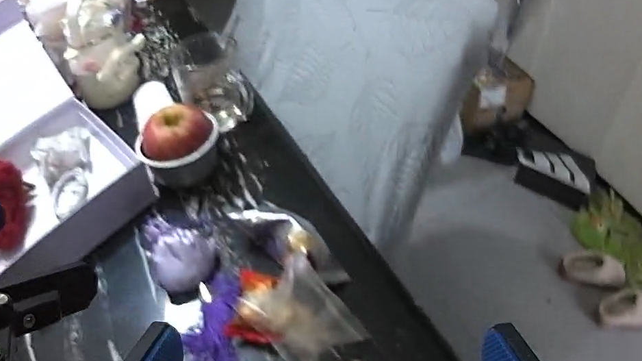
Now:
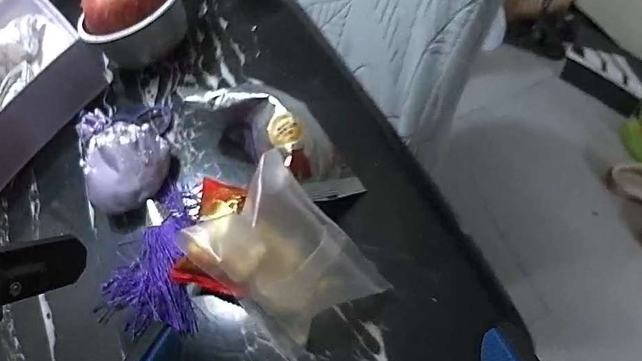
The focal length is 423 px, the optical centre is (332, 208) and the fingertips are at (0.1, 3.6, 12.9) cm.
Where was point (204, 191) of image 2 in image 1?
[243, 278]
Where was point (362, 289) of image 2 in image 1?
[351, 337]
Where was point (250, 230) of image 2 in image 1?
[283, 298]
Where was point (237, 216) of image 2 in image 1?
[272, 290]
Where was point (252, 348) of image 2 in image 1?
out of view
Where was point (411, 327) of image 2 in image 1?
out of view
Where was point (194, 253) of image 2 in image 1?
[246, 313]
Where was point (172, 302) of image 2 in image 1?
[224, 350]
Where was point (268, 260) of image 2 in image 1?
[294, 318]
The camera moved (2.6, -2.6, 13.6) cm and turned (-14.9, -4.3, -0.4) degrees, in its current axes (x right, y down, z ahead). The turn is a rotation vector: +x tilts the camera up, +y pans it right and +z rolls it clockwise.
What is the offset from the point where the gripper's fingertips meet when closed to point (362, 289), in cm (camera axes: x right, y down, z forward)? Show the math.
In image 1: (351, 337)
Lens distortion: too large to triangulate
Estimated depth ≈ 21.0 cm
Right of the camera = (x − centre x) × depth ÷ focal length = (362 − 332) × 21.0 ÷ 423 = 1.5 cm
Down from the camera = (y − centre y) × depth ÷ focal length = (289 − 208) × 21.0 ÷ 423 = 4.0 cm
Offset = (right, down, depth) − fingertips = (1.5, 4.0, 21.0) − (0.1, 3.6, 12.9) = (1.4, 0.4, 8.1) cm
Is that point where the fingertips would close? no
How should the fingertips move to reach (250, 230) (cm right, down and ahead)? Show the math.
In image 1: (283, 298)
Lens distortion: small
Without the rotation = (283, 298) rotated by (14.9, 4.3, 0.4) degrees = (316, 186)
Shift in x = 316 − 250 = 66 px
Pixels from centre = 316 − 332 = -16 px
Depth = (focal length × move right − pixels from centre × move ahead) ÷ shift = (423 × 2.6 − (-16) × 13.6) ÷ 66 = (1099.8 − (-217.6)) ÷ 66 = 1317.4 ÷ 66 = 20.0 cm
Right of the camera = (x − centre x) × depth ÷ focal length = (250 − 332) × 20.0 ÷ 423 = -3.9 cm
Down from the camera = (y − centre y) × depth ÷ focal length = (230 − 208) × 20.0 ÷ 423 = 1.0 cm
Offset = (right, down, depth) − fingertips = (-3.9, 1.0, 20.0) − (0.1, 3.6, 12.9) = (-4.0, -2.6, 7.1) cm
Is that point where the fingertips would close? no
